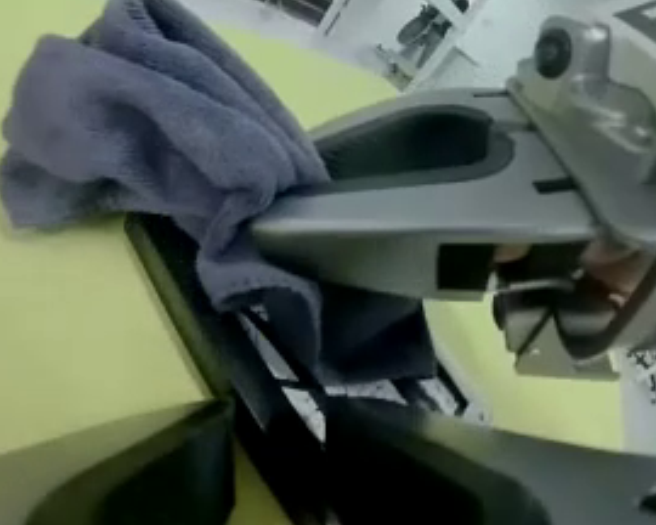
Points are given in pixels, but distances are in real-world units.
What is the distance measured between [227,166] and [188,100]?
0.078ft

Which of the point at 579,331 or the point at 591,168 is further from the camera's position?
the point at 579,331

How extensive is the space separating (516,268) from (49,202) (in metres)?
0.165

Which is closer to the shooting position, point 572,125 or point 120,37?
point 120,37

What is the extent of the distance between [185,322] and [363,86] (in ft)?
1.716

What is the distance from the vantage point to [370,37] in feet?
5.391

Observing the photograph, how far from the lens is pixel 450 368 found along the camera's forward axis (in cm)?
18.3

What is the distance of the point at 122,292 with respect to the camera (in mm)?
112

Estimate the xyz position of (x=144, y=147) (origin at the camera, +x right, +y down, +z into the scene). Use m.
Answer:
(-0.059, -0.037, 0.105)

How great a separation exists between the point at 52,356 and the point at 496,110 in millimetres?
178

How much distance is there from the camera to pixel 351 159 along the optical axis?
0.146 m

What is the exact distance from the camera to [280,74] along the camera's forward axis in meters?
0.346

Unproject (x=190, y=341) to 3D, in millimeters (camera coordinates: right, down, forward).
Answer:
(-44, 27, 114)

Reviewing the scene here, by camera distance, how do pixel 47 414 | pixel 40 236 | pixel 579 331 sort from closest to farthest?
pixel 47 414, pixel 40 236, pixel 579 331

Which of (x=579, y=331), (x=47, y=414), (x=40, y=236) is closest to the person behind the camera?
(x=47, y=414)

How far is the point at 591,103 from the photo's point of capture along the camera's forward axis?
0.114 meters

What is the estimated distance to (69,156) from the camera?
99 millimetres

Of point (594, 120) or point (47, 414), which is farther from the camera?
point (594, 120)

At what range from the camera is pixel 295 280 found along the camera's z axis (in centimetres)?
12.8

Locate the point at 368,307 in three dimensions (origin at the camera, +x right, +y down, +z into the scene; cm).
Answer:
(1.5, 1.7, 13.8)

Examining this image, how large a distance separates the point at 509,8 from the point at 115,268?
17.530 ft

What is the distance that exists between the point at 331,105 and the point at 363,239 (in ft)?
1.013

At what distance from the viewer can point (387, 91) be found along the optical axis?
0.633m
